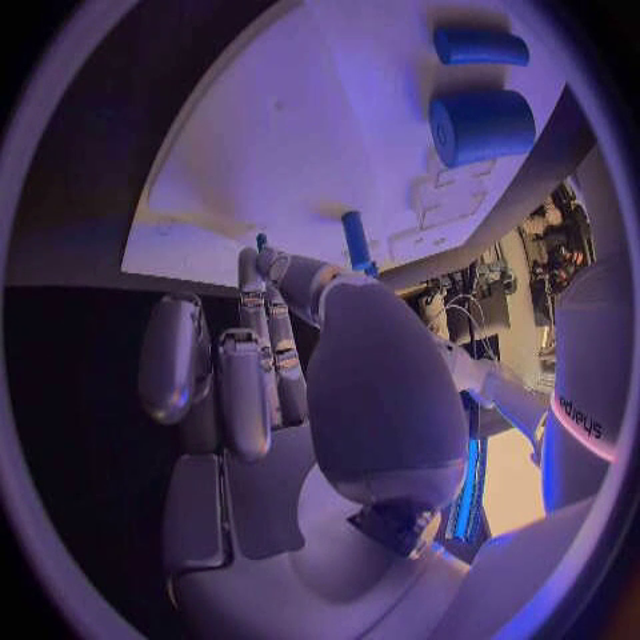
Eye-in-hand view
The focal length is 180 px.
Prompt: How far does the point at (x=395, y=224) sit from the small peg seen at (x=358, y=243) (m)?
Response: 0.087 meters

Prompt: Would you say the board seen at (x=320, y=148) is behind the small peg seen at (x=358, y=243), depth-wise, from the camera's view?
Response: no

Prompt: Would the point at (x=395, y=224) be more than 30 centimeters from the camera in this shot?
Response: no

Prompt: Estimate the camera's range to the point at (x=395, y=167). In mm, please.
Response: 105 millimeters

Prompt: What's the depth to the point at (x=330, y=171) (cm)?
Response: 10.1 centimeters

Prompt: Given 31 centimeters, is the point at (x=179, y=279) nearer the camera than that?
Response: yes

